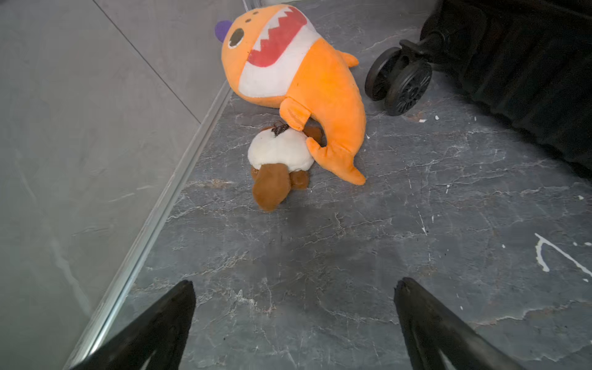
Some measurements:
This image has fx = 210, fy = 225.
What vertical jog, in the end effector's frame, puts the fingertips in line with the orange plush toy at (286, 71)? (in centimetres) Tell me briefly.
Go 8.4 cm up.
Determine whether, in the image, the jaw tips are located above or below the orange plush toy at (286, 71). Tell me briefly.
In the image, the jaw tips are below the orange plush toy at (286, 71).
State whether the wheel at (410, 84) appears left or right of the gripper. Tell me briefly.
My answer: right.
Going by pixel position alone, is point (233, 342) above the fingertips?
No.
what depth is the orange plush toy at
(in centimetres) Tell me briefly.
About 21.3 cm.
